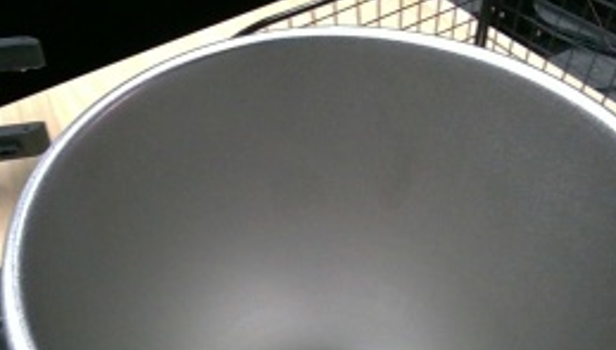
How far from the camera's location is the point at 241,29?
554 mm

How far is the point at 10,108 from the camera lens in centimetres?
49.8

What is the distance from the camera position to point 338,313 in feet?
0.383

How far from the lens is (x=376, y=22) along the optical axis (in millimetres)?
539

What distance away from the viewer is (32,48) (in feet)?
1.258

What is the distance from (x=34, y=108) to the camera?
493mm

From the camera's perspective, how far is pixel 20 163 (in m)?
0.439

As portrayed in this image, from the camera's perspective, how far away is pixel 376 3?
22.29 inches

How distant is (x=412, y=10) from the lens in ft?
1.811

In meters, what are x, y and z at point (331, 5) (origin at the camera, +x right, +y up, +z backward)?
(0.024, 0.182, -0.571)
